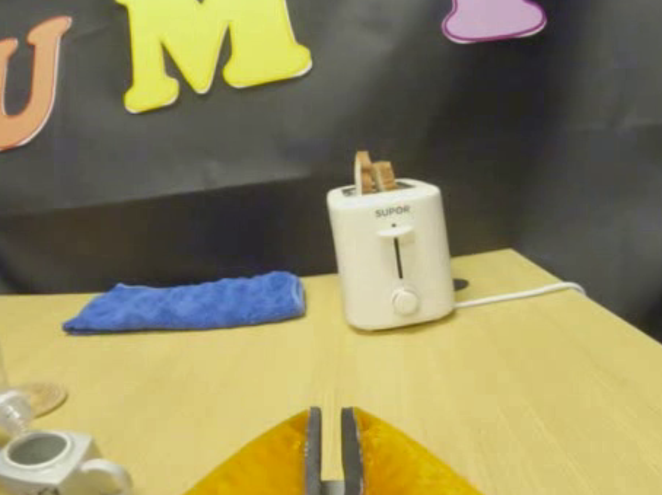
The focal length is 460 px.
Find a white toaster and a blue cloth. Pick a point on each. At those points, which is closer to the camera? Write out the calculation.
White toaster: pixel (388, 223), depth ≈ 47.2 cm
Blue cloth: pixel (247, 300), depth ≈ 61.3 cm
Compare the depths: 47.2 < 61.3
Closer to the camera: white toaster
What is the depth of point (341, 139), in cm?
69.8
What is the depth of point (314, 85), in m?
0.698
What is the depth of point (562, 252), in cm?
66.8
